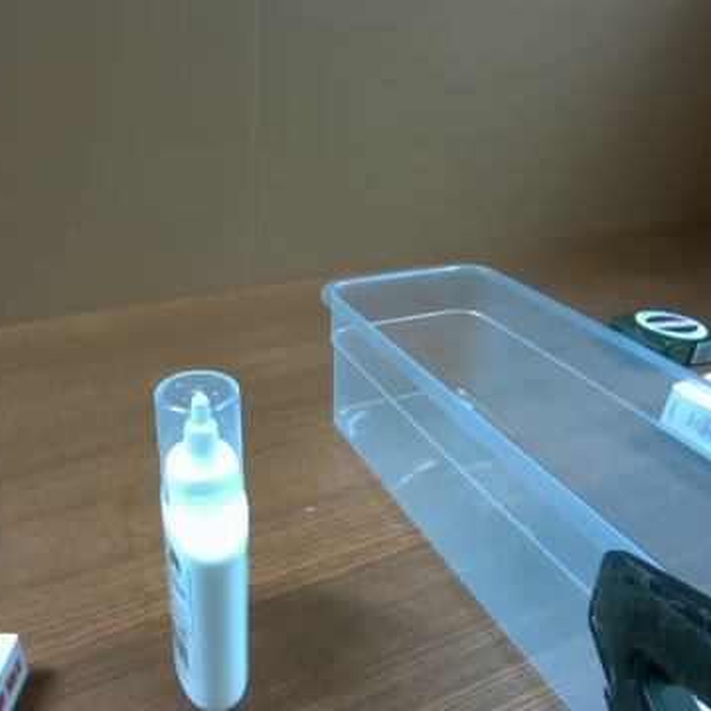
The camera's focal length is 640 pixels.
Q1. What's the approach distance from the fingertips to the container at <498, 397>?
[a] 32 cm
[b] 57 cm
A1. a

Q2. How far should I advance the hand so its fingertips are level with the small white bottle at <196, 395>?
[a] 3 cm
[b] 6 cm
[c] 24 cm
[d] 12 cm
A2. d

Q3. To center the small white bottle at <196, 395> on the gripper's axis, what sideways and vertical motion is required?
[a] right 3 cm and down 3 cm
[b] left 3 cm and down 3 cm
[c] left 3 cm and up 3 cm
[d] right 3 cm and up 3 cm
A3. b

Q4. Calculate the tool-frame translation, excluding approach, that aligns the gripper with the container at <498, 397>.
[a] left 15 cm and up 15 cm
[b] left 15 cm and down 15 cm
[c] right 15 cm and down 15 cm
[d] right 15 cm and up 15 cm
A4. c

